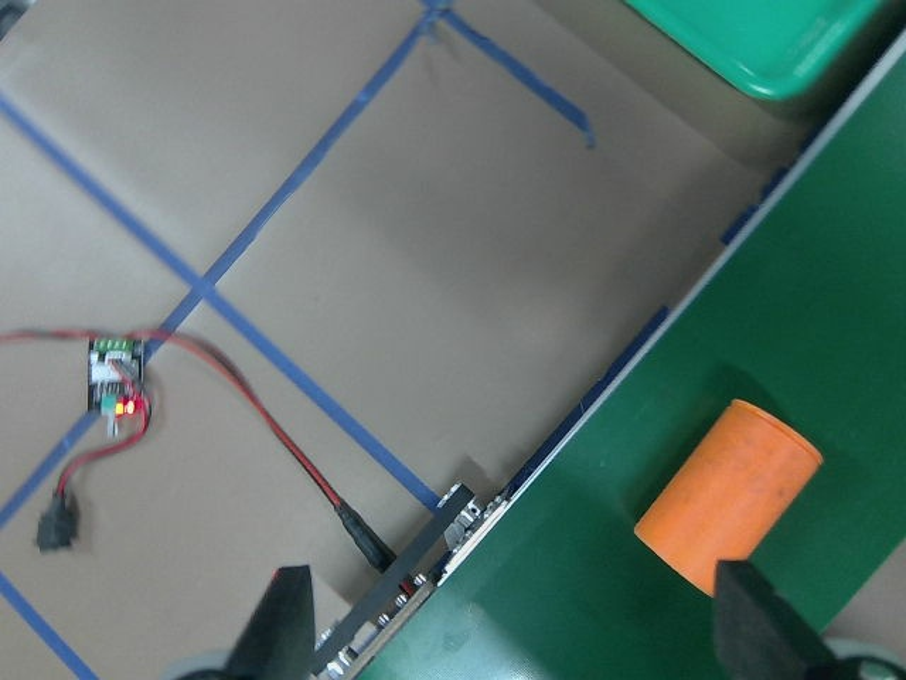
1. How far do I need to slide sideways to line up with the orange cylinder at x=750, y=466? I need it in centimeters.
My estimate is 12.1cm to the right.
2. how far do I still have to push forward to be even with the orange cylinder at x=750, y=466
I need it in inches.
5.5in along the approach axis.
